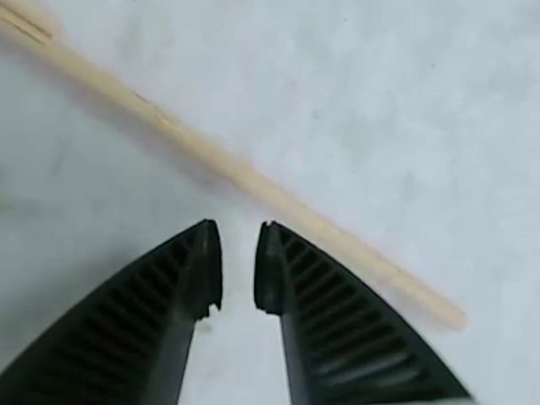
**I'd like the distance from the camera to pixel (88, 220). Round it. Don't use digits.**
fifteen centimetres

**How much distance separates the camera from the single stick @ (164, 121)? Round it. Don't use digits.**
sixteen centimetres

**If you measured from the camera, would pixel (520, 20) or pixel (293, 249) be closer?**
pixel (293, 249)

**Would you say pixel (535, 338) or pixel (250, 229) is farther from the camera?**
pixel (535, 338)

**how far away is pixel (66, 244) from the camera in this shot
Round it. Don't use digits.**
fifteen centimetres

